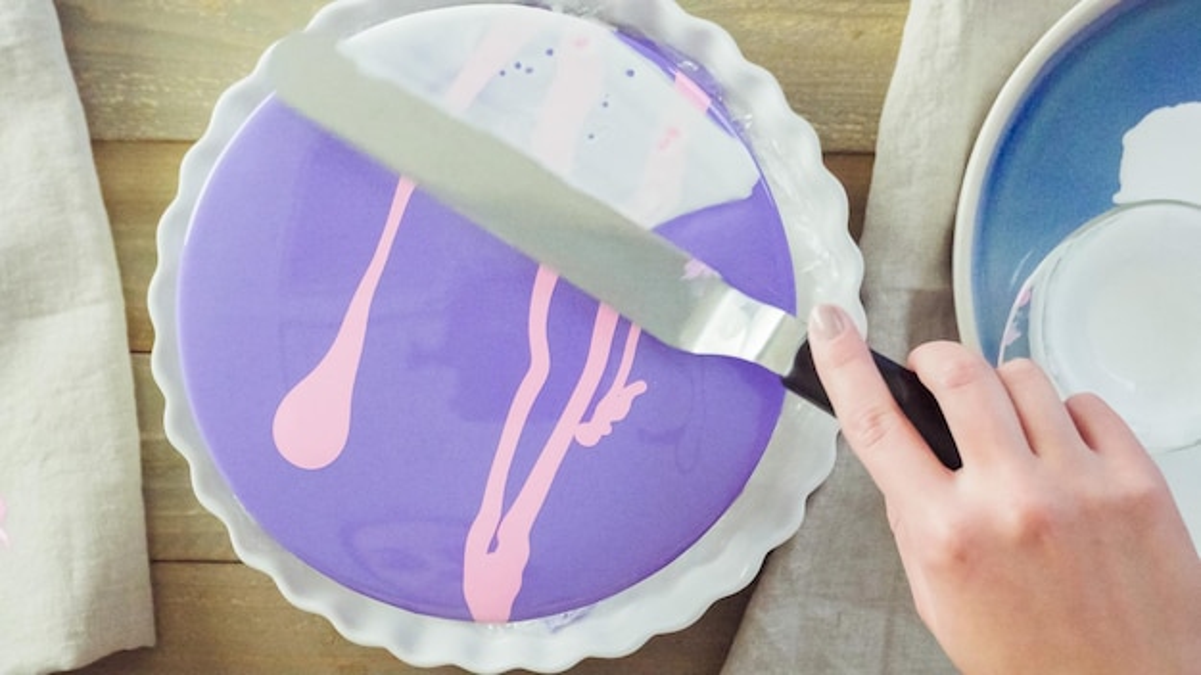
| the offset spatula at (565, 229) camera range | 68.8 centimeters |
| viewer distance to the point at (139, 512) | 79.7 centimeters |
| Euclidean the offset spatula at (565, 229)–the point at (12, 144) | 24.7 centimeters |
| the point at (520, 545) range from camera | 70.8 centimeters |
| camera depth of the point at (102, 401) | 78.9 centimeters |
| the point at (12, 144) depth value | 78.0 centimeters |
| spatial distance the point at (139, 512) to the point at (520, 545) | 18.5 centimeters |
